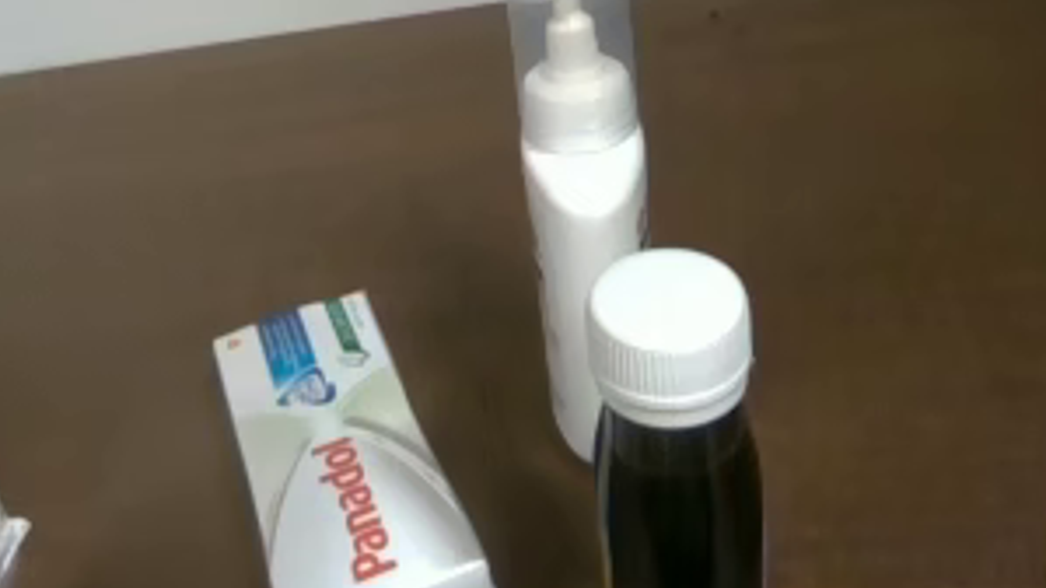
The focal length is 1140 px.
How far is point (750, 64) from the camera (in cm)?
52.0
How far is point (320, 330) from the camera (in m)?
0.360
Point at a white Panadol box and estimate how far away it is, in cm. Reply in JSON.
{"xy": [351, 488], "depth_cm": 29.9}
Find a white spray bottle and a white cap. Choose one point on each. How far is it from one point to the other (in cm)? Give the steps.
White spray bottle: pixel (575, 218), depth ≈ 27.8 cm
White cap: pixel (673, 334), depth ≈ 20.4 cm
Gap in the image plane ≈ 1.7 cm
Depth gap = 27.8 - 20.4 = 7.4 cm
Straight-line distance = sqrt(gap in the image plane^2 + depth gap^2) = sqrt(1.7^2 + 7.4^2) = 7.6 cm
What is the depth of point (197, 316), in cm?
42.1
